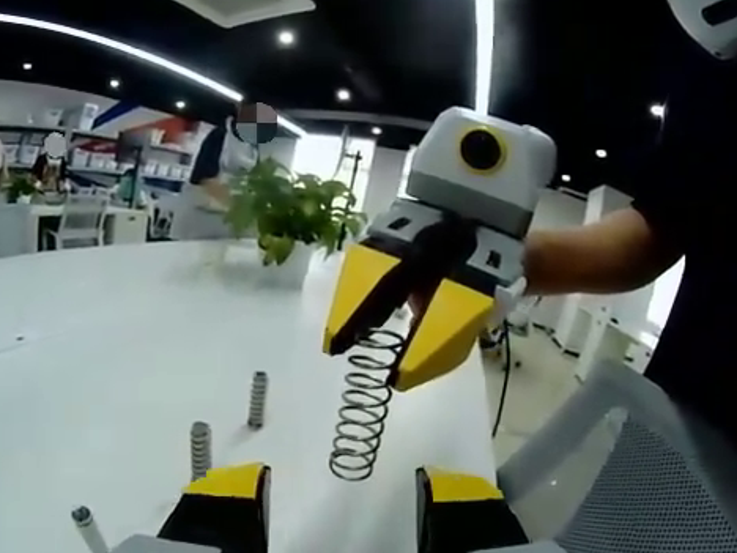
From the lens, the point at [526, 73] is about 2.6 m away.
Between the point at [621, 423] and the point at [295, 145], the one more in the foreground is the point at [621, 423].
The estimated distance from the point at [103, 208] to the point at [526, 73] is 4.1 m.
